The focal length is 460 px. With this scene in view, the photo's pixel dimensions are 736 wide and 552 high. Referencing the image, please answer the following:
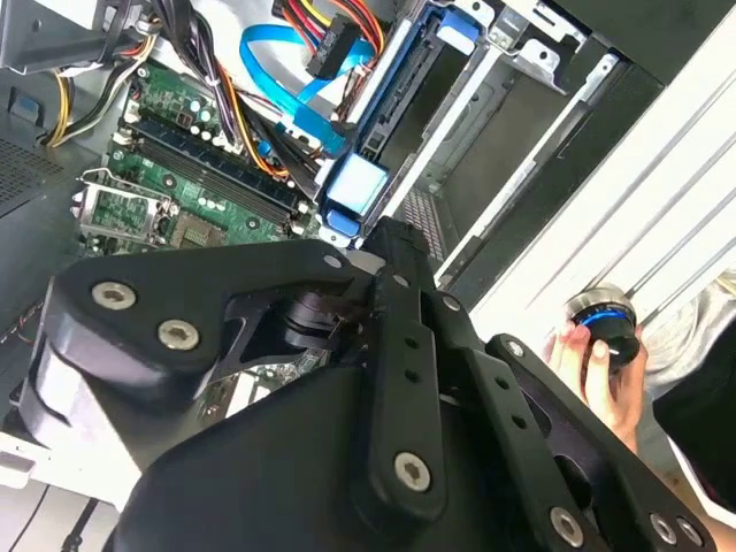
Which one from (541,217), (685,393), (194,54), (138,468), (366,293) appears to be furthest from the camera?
(685,393)

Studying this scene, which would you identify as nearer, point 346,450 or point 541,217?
point 346,450

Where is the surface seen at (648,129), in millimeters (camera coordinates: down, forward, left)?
(-118, 367, -230)

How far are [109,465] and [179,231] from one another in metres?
0.37

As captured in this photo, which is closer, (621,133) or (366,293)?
(366,293)

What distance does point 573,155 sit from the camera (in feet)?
0.66

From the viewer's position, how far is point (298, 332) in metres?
0.11

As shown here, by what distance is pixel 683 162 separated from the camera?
1.247ft

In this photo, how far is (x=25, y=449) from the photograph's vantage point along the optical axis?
1.060 feet

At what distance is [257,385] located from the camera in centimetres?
49.0

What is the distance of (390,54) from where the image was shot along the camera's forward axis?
20.7cm

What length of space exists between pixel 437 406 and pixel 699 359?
0.81 m

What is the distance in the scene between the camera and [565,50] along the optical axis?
0.624 feet

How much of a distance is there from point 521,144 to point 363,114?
103 mm

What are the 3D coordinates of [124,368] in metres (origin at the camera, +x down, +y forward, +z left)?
(0.013, 0.064, 0.034)

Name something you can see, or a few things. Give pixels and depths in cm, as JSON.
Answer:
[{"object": "round button", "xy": [606, 316], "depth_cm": 42.8}]

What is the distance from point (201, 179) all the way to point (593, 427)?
338 millimetres

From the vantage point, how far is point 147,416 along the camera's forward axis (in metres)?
0.07
